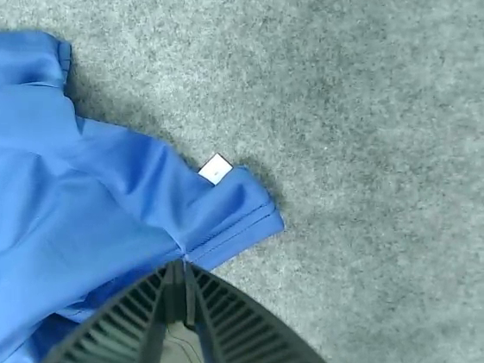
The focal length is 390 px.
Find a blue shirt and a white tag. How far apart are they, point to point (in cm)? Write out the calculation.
Blue shirt: pixel (44, 189), depth ≈ 21.1 cm
White tag: pixel (216, 169), depth ≈ 22.9 cm
Offset in the image plane ≈ 9.4 cm
Depth offset = 22.9 − 21.1 = 1.8 cm
Distance = √(offset in the image plane² + depth offset²) = √(9.4² + 1.8²) = 9.6 cm
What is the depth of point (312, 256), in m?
0.238
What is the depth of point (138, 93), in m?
0.228
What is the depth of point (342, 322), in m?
0.243
